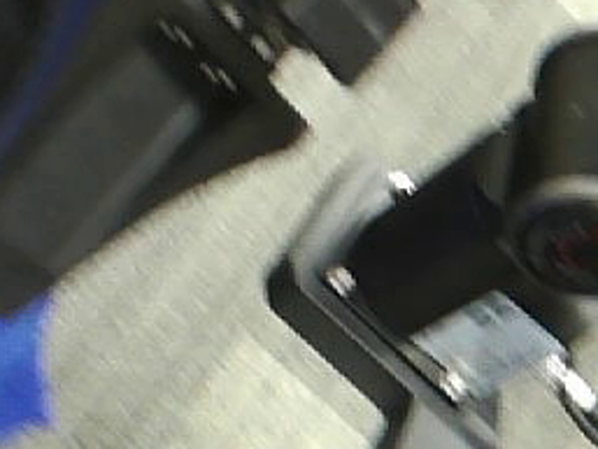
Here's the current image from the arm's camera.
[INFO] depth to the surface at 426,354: 50.4 cm
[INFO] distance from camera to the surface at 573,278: 40.9 cm
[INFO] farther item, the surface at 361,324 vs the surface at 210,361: The surface at 210,361
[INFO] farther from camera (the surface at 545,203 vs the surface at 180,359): The surface at 180,359
